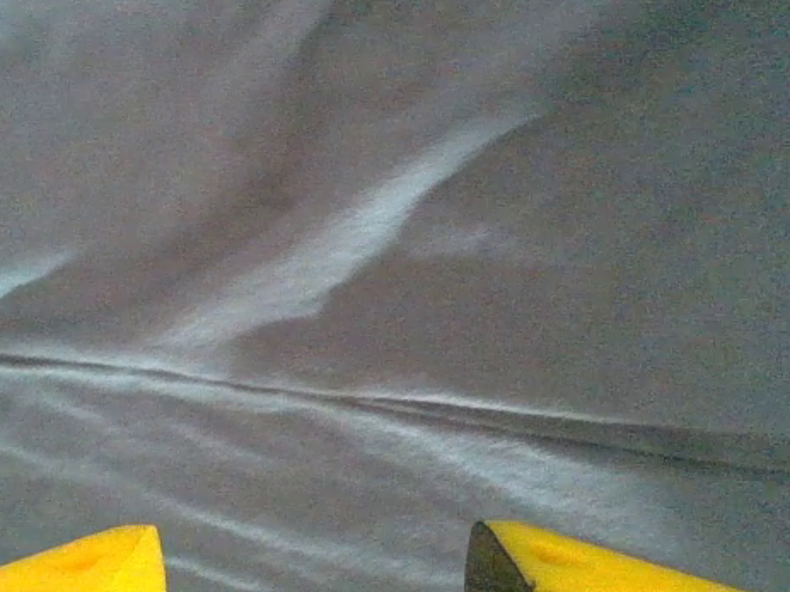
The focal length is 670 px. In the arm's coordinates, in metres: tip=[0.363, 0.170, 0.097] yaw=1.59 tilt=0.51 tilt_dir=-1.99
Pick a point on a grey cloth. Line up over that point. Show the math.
Grey cloth: at (330, 458)
Where the gripper would land: (466, 370)
Error right in the image ≈ -0.039 m
Error up in the image ≈ -0.033 m
Image right, in the arm's axes = (cos(yaw), sin(yaw)) = (cos(1.59), sin(1.59)) = (-0.019, 1.000)
Image up, in the arm's axes = (-sin(yaw), cos(yaw)) = (-1.000, -0.019)
Move = error right × image right + error up × image up = -0.039 × (-0.019, 1.000) + (-0.033) × (-1.000, -0.019) = (0.034, -0.038) m
Target = tip + move = (0.363, 0.170) + (0.034, -0.038) = (0.397, 0.132) m
Length of the move = √(0.034² + (-0.038)²) = 0.051 m
Lined up before moving (within 0.02 m)? 0.051 ≥ 0.02, so no
